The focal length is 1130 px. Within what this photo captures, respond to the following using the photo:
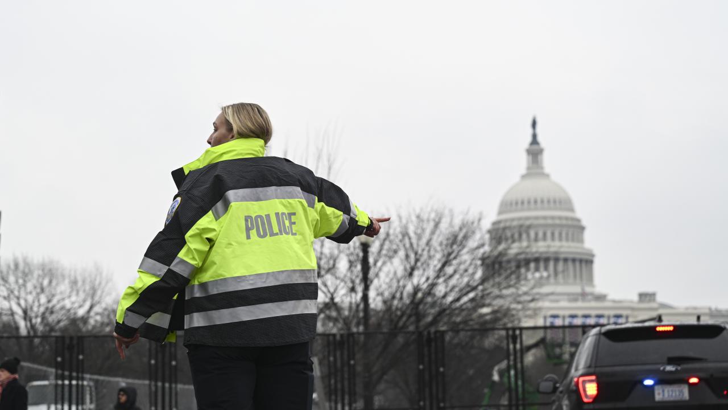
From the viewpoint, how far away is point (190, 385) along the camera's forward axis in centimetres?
1769

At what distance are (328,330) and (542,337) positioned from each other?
10758 mm

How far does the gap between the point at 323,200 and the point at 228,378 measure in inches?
36.0

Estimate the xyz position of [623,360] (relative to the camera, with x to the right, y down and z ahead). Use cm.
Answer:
(195, 117, 850)

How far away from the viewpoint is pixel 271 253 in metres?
4.23

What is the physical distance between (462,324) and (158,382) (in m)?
10.6

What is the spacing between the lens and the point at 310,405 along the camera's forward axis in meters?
4.33

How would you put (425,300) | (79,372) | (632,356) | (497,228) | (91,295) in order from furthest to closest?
(91,295) → (497,228) → (425,300) → (79,372) → (632,356)

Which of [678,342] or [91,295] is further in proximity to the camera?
[91,295]

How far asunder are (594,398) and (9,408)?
480cm

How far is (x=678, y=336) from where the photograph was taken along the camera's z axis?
28.3ft

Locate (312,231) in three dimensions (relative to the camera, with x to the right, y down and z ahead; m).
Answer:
(-0.21, 0.11, 4.54)

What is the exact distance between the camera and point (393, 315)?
27.5m

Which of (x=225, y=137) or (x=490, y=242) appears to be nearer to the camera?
(x=225, y=137)

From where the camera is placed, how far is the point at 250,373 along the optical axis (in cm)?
419

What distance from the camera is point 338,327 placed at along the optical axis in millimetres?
27766

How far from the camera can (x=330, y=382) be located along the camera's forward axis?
58.0ft

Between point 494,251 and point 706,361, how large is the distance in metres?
22.0

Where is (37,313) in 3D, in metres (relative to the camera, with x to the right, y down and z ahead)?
(-13.28, 4.40, 45.97)

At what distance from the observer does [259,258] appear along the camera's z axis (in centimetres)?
421

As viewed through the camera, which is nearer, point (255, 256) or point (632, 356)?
point (255, 256)

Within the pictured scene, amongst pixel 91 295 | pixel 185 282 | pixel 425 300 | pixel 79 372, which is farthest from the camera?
pixel 91 295

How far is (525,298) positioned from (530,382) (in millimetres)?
20965
